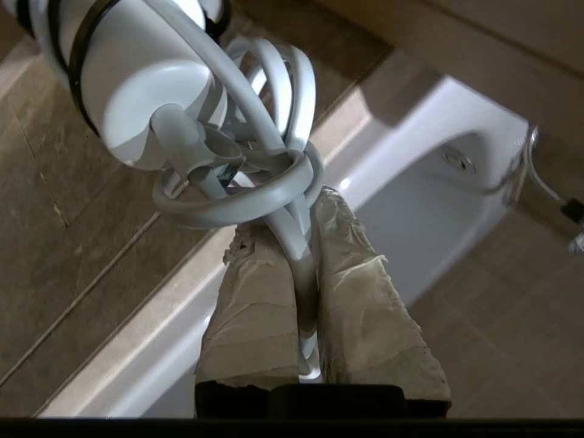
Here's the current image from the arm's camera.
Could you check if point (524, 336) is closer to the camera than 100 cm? Yep
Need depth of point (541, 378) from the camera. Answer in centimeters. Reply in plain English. About 72.3 cm from the camera.
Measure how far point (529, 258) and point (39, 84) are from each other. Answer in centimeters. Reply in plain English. approx 90.8 cm
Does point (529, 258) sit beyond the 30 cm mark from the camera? Yep
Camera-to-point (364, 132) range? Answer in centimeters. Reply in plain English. It's about 35.2 cm away.
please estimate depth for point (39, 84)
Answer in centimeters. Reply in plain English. 54.1 cm.
